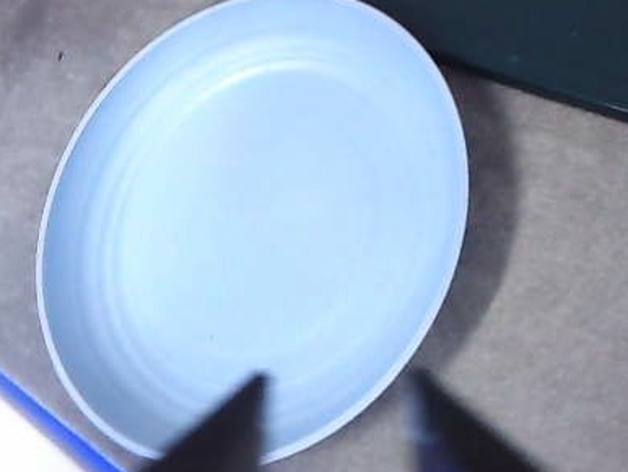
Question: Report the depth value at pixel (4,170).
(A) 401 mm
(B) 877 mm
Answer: (A) 401 mm

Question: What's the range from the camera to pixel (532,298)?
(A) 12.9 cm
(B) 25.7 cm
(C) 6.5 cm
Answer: (B) 25.7 cm

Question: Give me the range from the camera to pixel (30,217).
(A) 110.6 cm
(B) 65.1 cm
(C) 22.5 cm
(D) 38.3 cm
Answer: (D) 38.3 cm

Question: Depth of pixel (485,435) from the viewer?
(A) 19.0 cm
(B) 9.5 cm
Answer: (B) 9.5 cm

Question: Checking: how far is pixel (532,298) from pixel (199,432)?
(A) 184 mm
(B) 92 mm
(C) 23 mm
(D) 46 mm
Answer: (A) 184 mm

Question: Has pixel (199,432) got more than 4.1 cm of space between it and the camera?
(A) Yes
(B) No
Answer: (A) Yes

